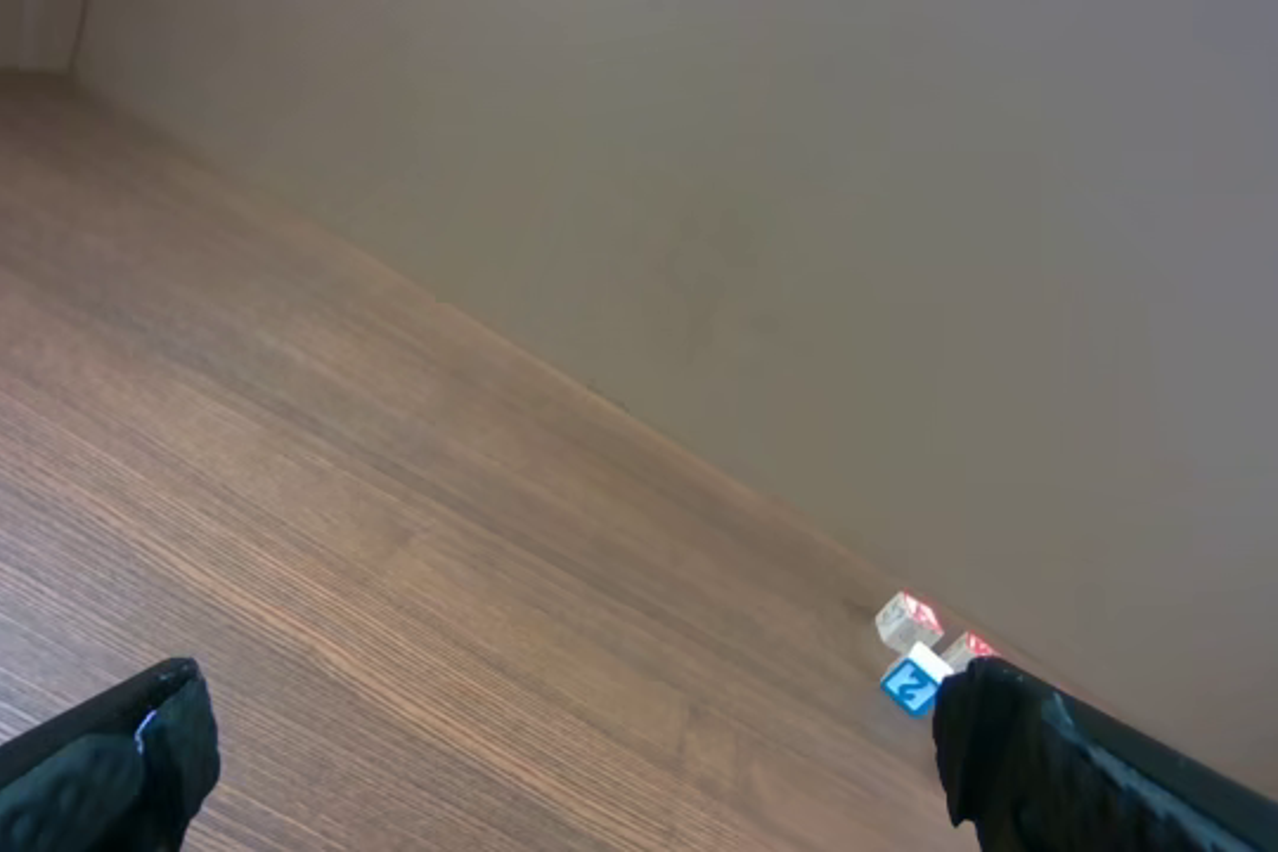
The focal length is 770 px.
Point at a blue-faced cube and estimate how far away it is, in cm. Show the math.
Pixel: (914, 675)
Edges: (897, 704), (939, 655)
Apparent span = √((939 - 897)² + (704 - 655)²) = 65 px
Actual span ≈ 4.1 cm
Depth = focal length · actual span / apparent span = 770 · 4.1 / 65 = 48.6 cm
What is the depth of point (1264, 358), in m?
0.527
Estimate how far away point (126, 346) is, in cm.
39.4
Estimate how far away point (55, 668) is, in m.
0.247
